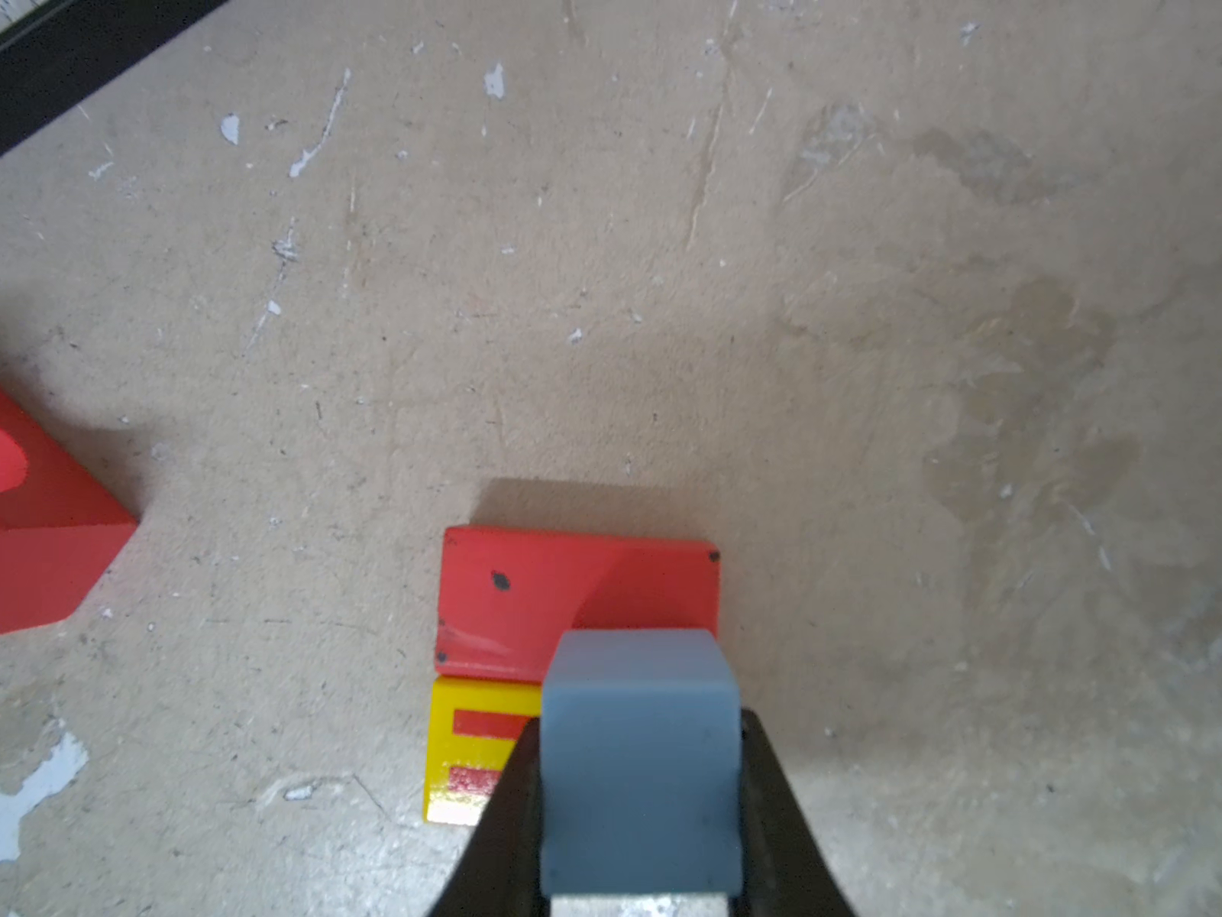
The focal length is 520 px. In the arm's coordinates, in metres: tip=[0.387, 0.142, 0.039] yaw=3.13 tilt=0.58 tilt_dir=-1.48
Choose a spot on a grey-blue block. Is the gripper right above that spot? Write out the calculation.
Grey-blue block: pixel (641, 739)
Where the gripper would land: (620, 749)
Gap right in the picture ≈ 0.004 m
Gap up in the picture ≈ 0.009 m
Picture right, in the arm's axes = (cos(yaw), sin(yaw)) = (cos(3.13), sin(3.13)) = (-1.000, 0.012)
Picture up, in the arm's axes = (-sin(yaw), cos(yaw)) = (-0.012, -1.000)
Move = gap right × picture right + gap up × picture up = 0.004 × (-1.000, 0.012) + 0.009 × (-0.012, -1.000) = (-0.004, -0.009) m
Target = tip + move = (0.387, 0.142) + (-0.004, -0.009) = (0.383, 0.133) m
Length of the move = √((-0.004)² + (-0.009)²) = 0.010 m
Lined up (within 0.02 m)? 0.010 < 0.02, so yes
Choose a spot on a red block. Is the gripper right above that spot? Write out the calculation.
Red block: pixel (531, 605)
Where the gripper would land: (620, 749)
Gap right in the picture ≈ -0.020 m
Gap up in the picture ≈ 0.023 m
Picture right, in the arm's axes = (cos(yaw), sin(yaw)) = (cos(3.13), sin(3.13)) = (-1.000, 0.012)
Picture up, in the arm's axes = (-sin(yaw), cos(yaw)) = (-0.012, -1.000)
Move = gap right × picture right + gap up × picture up = -0.020 × (-1.000, 0.012) + 0.023 × (-0.012, -1.000) = (0.020, -0.023) m
Target = tip + move = (0.387, 0.142) + (0.020, -0.023) = (0.407, 0.119) m
Length of the move = √(0.020² + (-0.023)²) = 0.030 m
Lined up (within 0.02 m)? 0.030 ≥ 0.02, so no
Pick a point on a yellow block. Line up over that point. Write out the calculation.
Yellow block: pixel (470, 754)
Where the gripper would land: (620, 749)
Gap right in the picture ≈ -0.033 m
Gap up in the picture ≈ -0.006 m
Picture right, in the arm's axes = (cos(yaw), sin(yaw)) = (cos(3.13), sin(3.13)) = (-1.000, 0.012)
Picture up, in the arm's axes = (-sin(yaw), cos(yaw)) = (-0.012, -1.000)
Move = gap right × picture right + gap up × picture up = -0.033 × (-1.000, 0.012) + (-0.006) × (-0.012, -1.000) = (0.033, 0.006) m
Target = tip + move = (0.387, 0.142) + (0.033, 0.006) = (0.420, 0.148) m
Length of the move = √(0.033² + 0.006²) = 0.034 m
Lined up before moving (within 0.02 m)? 0.034 ≥ 0.02, so no
